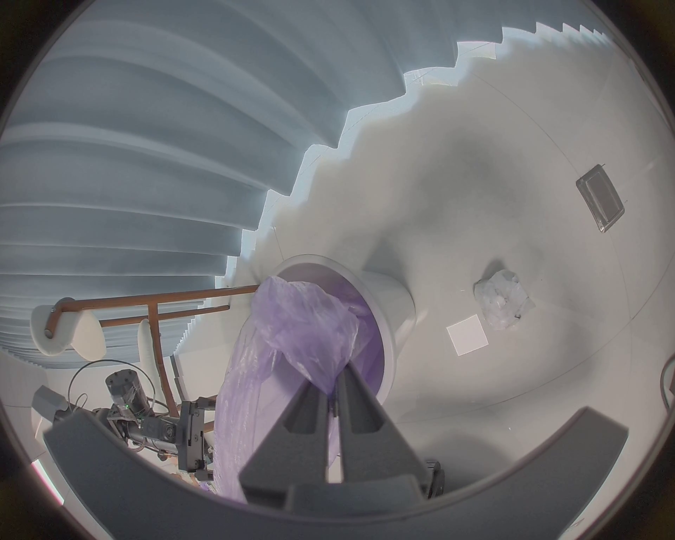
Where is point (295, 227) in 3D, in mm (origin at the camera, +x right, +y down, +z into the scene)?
(-132, -139, 566)

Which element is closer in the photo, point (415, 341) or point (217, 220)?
point (415, 341)

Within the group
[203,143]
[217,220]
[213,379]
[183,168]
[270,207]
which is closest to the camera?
[203,143]

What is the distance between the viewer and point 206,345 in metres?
1.110

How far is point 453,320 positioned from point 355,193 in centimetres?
37.4

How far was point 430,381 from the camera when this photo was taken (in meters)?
0.336

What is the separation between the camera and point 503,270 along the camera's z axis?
234 mm

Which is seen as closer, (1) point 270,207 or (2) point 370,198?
(2) point 370,198

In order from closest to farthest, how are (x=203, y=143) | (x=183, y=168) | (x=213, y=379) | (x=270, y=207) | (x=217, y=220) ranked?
1. (x=203, y=143)
2. (x=183, y=168)
3. (x=217, y=220)
4. (x=270, y=207)
5. (x=213, y=379)

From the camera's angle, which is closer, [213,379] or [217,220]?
[217,220]

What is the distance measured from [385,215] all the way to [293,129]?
34.2 centimetres

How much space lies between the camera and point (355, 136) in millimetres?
441

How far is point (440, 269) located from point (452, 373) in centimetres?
22.2

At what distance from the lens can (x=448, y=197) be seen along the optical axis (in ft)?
1.059

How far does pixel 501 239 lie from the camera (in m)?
0.267

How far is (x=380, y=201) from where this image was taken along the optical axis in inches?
16.09

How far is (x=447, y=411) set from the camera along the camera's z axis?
30.4 centimetres

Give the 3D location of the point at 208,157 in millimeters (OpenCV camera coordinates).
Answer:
(-284, -249, 309)

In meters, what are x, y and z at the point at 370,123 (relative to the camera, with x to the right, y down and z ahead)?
(0.093, -0.405, 0.412)

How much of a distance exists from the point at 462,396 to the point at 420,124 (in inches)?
24.53

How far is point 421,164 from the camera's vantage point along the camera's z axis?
34.8cm

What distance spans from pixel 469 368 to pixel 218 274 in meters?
1.005

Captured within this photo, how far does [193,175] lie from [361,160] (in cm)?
46.0
